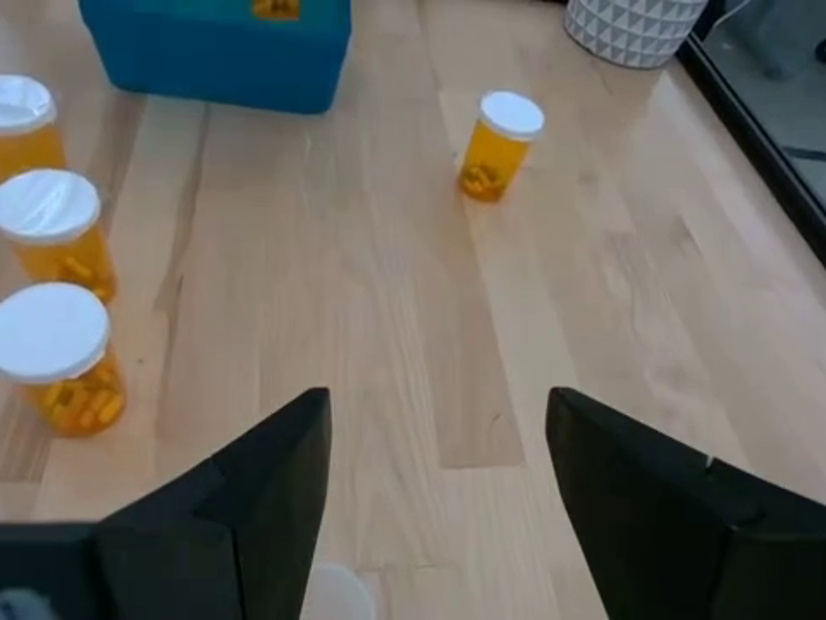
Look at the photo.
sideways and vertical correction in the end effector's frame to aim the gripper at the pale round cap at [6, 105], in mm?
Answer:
left 208; up 56
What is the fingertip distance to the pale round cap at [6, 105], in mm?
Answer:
301
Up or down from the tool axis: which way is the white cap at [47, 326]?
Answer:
down
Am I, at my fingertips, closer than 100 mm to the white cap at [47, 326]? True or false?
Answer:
False
